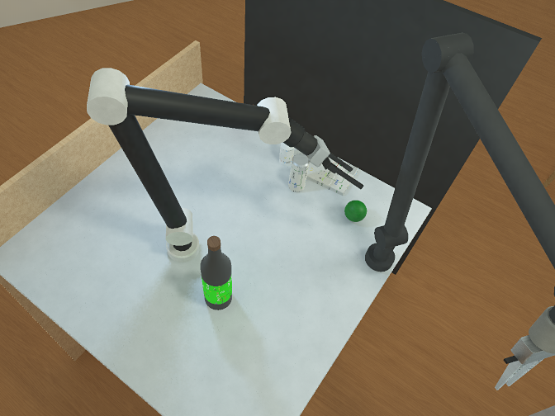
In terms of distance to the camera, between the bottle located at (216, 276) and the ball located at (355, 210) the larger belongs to the ball.
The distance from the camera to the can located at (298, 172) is 1.42 m.
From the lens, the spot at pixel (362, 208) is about 1.42 m away.
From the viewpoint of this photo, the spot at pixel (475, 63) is 1.44 m away.
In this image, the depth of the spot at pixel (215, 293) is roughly 1.18 m.
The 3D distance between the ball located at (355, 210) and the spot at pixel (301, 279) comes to 0.26 m.
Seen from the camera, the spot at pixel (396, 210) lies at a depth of 1.18 m.
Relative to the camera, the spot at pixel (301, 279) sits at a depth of 1.34 m.
